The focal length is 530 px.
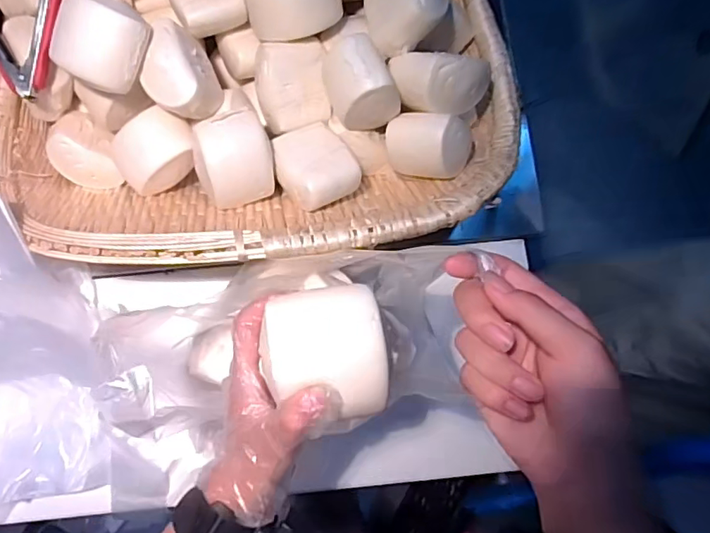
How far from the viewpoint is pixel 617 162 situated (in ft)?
3.841

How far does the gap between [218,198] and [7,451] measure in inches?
12.80

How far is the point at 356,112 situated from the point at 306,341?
0.254m

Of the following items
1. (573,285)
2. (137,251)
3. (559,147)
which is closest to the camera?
(137,251)

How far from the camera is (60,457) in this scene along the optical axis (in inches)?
19.54

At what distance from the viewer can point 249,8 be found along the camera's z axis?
494 mm

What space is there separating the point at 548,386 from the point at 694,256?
19.44 inches

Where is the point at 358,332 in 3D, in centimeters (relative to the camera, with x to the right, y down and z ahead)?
(0.1, 3.8, 31.2)

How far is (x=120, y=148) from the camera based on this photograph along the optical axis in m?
0.492

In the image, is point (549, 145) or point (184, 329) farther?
point (549, 145)

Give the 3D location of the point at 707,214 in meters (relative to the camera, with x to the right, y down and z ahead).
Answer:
(0.668, -0.100, 1.142)

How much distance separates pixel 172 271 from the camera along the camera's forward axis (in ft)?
1.849

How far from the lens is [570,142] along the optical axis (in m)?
1.234

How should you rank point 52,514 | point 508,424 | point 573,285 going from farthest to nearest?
point 573,285 > point 52,514 > point 508,424

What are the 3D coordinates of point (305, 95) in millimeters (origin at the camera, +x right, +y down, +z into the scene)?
(-50, -164, 513)

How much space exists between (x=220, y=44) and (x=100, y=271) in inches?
10.59

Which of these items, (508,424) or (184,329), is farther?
(184,329)

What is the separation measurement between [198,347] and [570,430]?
1.147ft

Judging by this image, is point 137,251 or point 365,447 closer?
point 137,251

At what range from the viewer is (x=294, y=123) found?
0.517 meters

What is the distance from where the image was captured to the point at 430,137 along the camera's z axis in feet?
1.631

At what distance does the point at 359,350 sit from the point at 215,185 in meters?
0.238

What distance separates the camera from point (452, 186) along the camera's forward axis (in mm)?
532
